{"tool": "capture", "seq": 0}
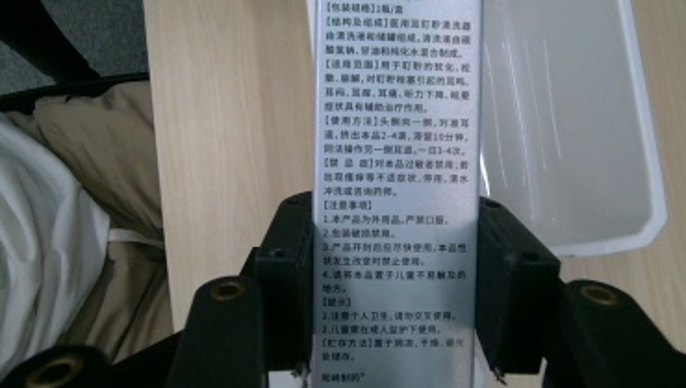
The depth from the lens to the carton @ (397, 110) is 86 millimetres.
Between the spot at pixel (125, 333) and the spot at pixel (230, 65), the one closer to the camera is the spot at pixel (230, 65).
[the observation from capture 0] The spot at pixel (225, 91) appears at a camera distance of 357 millimetres.
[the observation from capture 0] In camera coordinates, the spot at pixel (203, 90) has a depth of 357 millimetres.
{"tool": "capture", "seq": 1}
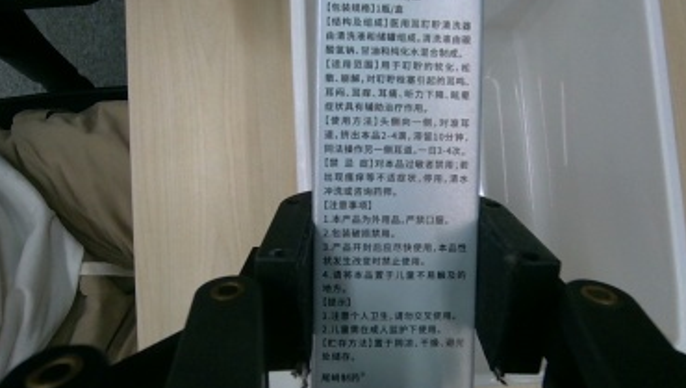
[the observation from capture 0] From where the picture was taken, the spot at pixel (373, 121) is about 86 millimetres away.
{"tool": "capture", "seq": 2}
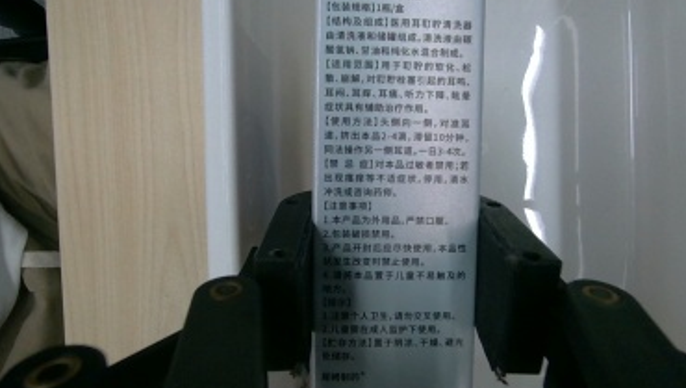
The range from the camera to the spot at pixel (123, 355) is 236 millimetres.
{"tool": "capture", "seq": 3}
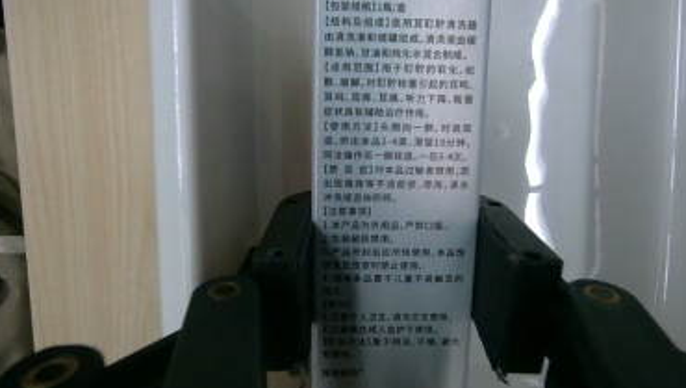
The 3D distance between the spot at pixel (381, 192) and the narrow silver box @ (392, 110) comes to 17 millimetres.
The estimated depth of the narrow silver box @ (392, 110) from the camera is 82 millimetres.
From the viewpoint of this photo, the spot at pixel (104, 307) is 213 millimetres away.
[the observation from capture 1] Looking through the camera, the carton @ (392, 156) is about 85 millimetres away.
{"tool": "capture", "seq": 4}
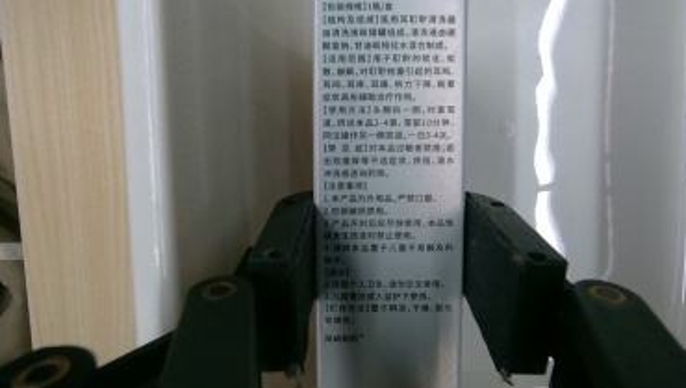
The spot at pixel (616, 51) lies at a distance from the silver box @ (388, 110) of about 146 millimetres.
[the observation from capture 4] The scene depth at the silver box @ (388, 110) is 87 millimetres.
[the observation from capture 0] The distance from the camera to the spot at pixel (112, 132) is 429 millimetres.
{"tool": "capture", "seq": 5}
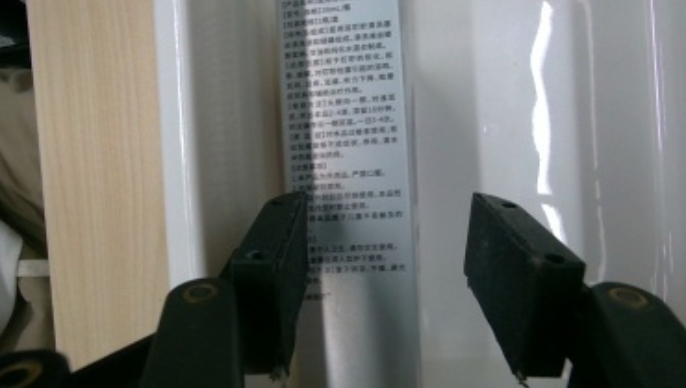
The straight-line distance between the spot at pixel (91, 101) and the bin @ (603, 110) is 265 millimetres.
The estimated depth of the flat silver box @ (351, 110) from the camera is 110 millimetres.
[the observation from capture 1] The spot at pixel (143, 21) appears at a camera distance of 334 millimetres.
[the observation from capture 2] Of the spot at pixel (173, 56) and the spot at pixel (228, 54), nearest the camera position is the spot at pixel (228, 54).
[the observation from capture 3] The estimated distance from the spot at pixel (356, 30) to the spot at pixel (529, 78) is 135 millimetres.
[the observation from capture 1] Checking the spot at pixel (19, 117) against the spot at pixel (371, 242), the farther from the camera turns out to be the spot at pixel (19, 117).
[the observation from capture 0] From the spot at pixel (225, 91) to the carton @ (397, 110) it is 304 millimetres.
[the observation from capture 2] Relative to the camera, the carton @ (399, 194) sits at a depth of 83 millimetres.
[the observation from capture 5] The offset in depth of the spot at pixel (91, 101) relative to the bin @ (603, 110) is 33 millimetres.
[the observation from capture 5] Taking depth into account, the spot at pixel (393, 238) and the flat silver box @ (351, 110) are 39 millimetres apart.
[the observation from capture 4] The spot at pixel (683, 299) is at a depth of 177 millimetres.
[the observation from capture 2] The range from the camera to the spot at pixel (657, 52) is 203 millimetres.
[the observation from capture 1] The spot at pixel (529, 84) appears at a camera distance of 320 millimetres.
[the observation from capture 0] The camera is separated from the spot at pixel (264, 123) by 354 millimetres.
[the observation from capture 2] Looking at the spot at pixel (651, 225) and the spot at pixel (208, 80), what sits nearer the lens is the spot at pixel (208, 80).
